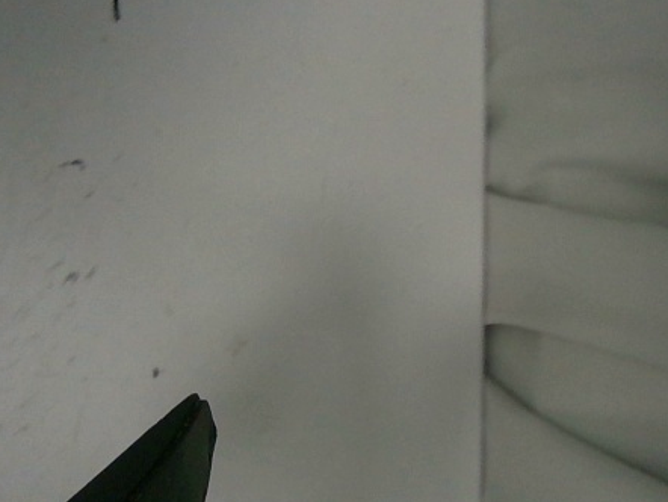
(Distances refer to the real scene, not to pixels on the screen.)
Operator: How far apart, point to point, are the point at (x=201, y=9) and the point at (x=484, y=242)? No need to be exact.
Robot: Around 22 cm.
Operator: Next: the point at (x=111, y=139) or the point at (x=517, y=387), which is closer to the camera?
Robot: The point at (x=111, y=139).
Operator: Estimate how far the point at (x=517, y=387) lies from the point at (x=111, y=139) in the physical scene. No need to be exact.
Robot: Around 28 cm.
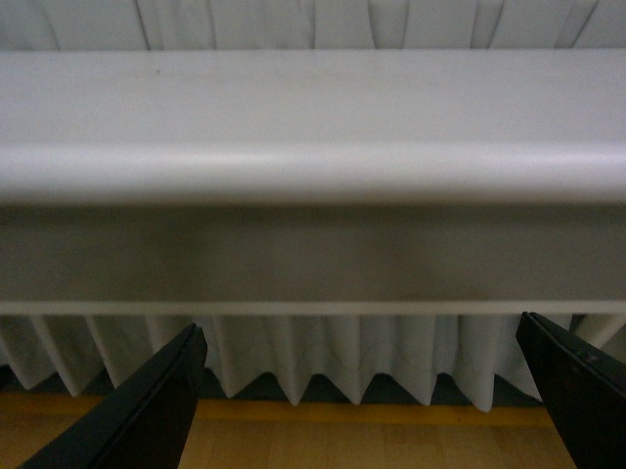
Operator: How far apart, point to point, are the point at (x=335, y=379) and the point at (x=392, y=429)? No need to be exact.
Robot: Around 16 cm.
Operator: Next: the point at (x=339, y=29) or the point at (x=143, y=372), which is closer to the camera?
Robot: The point at (x=143, y=372).
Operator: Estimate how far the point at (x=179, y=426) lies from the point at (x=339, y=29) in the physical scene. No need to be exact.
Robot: Around 49 cm.
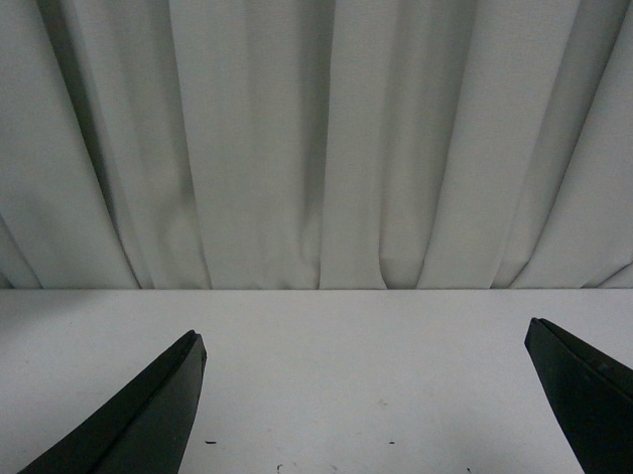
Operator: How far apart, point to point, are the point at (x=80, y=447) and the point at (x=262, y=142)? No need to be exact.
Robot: Around 36 cm.
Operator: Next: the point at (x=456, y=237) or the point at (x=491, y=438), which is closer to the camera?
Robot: The point at (x=491, y=438).
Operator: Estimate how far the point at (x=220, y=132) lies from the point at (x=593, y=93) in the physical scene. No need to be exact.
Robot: Around 37 cm.
